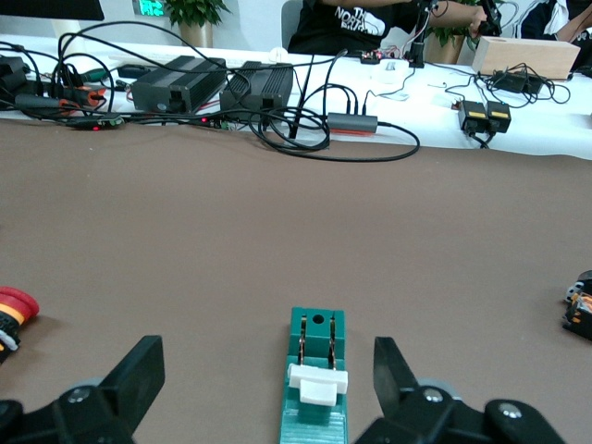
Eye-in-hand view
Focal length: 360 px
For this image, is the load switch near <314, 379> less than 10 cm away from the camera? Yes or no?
No.
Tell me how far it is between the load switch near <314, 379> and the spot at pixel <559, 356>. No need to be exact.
Approx. 23 cm.
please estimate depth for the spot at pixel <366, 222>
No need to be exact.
Approx. 45 cm.
